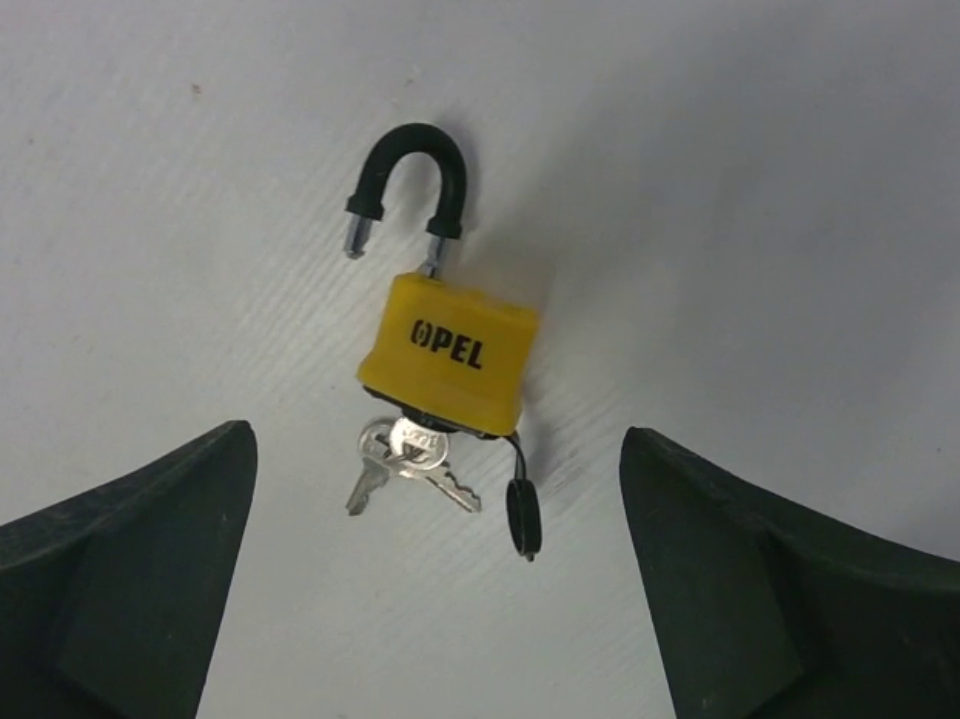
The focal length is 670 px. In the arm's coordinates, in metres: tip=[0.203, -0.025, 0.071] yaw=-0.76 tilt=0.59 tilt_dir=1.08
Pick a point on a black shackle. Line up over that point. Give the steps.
Black shackle: at (416, 136)
Going straight down, the gripper lands at: (463, 376)
Error right in the picture ≈ -0.015 m
Error up in the picture ≈ 0.064 m
Picture right, in the arm's axes = (cos(yaw), sin(yaw)) = (cos(-0.76), sin(-0.76)) = (0.725, -0.689)
Picture up, in the arm's axes = (-sin(yaw), cos(yaw)) = (0.689, 0.725)
Move = error right × picture right + error up × picture up = -0.015 × (0.725, -0.689) + 0.064 × (0.689, 0.725) = (0.033, 0.057) m
New position = tip + move = (0.203, -0.025) + (0.033, 0.057) = (0.236, 0.032) m
Distance to move = √(0.033² + 0.057²) = 0.066 m
Lined up to begin with (within 0.02 m)? 0.066 ≥ 0.02, so no
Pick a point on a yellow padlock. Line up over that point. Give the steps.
Yellow padlock: at (449, 354)
Going straight down, the gripper lands at: (463, 376)
Error right in the picture ≈ -0.005 m
Error up in the picture ≈ 0.005 m
Picture right, in the arm's axes = (cos(yaw), sin(yaw)) = (cos(-0.76), sin(-0.76)) = (0.725, -0.689)
Picture up, in the arm's axes = (-sin(yaw), cos(yaw)) = (0.689, 0.725)
Move = error right × picture right + error up × picture up = -0.005 × (0.725, -0.689) + 0.005 × (0.689, 0.725) = (0.000, 0.007) m
New position = tip + move = (0.203, -0.025) + (0.000, 0.007) = (0.203, -0.018) m
Distance to move = √(0.000² + 0.007²) = 0.007 m
Lined up to begin with (within 0.02 m)? 0.007 < 0.02, so yes
